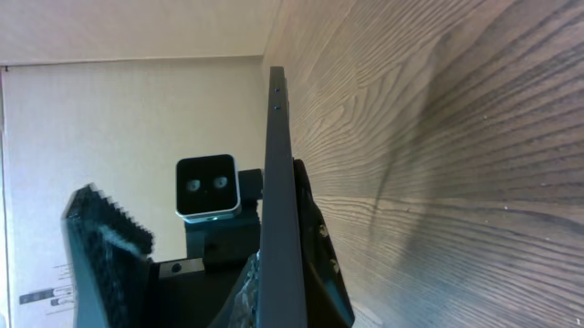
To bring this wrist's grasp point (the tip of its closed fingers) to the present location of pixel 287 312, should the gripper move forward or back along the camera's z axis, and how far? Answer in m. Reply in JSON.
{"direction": "back", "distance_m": 0.035}

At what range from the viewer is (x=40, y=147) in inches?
29.39

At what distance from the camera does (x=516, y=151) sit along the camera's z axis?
17.3cm

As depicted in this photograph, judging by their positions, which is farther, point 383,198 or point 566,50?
point 383,198

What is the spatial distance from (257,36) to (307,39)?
30.9 centimetres

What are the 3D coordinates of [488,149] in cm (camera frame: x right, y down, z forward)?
(12.9, -0.8, 19.1)

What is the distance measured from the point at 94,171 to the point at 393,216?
77.2 cm

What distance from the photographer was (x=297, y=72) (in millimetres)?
532

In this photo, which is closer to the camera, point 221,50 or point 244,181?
point 244,181

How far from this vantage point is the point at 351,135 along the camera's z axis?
1.224ft

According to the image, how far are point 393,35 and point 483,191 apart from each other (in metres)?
0.15

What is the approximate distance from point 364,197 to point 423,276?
116 mm

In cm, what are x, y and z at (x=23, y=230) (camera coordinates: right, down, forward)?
(-65.7, 16.7, 72.3)

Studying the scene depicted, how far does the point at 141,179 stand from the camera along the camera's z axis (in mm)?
794

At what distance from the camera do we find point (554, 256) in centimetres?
16.4

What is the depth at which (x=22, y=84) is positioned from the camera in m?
0.75

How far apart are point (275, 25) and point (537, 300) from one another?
606mm

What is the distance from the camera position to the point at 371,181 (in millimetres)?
345

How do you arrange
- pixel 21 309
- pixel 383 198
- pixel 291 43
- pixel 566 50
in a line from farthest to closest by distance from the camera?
pixel 21 309 > pixel 291 43 > pixel 383 198 > pixel 566 50

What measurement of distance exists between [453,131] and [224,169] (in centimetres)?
16.8

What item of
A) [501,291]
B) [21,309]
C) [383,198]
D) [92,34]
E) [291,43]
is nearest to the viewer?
[501,291]

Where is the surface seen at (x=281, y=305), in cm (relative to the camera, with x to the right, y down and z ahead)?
(-0.2, 2.9, 6.0)

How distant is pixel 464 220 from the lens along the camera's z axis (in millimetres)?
221

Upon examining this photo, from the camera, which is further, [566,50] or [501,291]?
[501,291]

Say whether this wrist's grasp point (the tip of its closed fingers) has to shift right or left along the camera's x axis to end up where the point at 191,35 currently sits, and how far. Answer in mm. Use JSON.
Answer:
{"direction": "left", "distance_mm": 227}

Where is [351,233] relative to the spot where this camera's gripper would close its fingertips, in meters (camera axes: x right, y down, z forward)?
(0.090, 0.068, 0.333)

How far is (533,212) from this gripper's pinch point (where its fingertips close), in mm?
160
